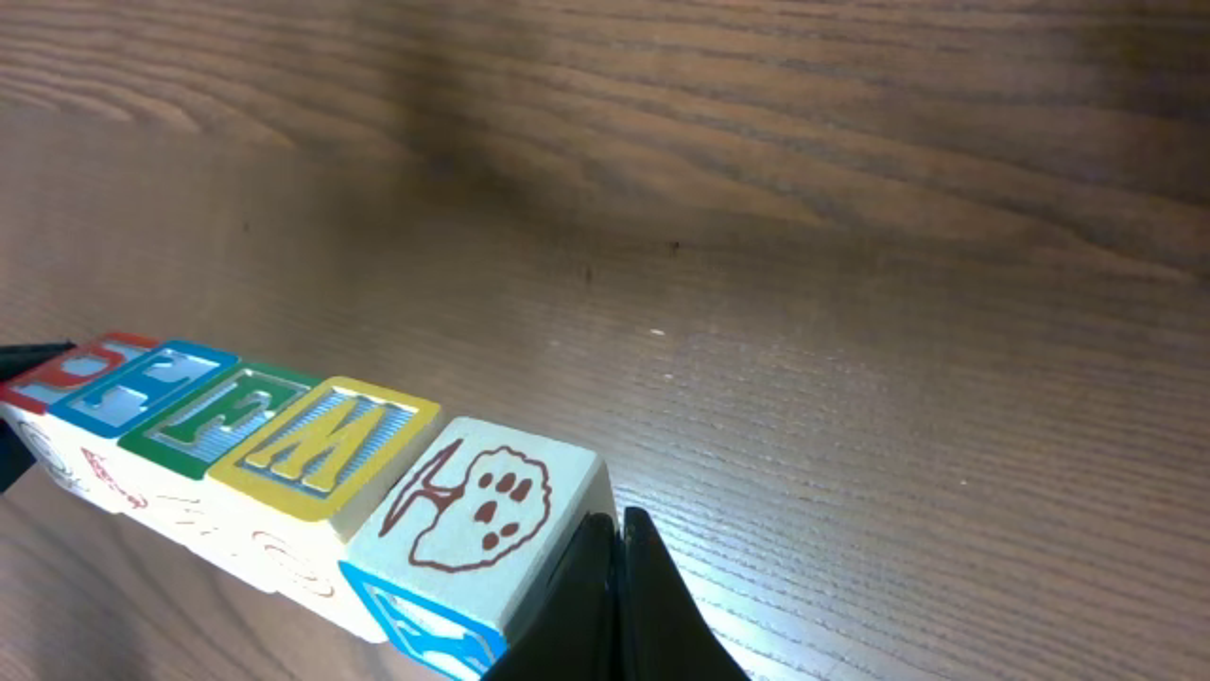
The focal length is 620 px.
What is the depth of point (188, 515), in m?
0.119
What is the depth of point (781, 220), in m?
0.226
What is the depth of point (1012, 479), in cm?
19.6
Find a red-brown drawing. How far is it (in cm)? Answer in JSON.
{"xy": [494, 511], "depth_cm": 9.1}
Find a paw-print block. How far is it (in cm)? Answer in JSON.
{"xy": [460, 541], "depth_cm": 8.8}
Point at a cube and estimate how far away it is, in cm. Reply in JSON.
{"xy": [299, 483], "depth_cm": 10.0}
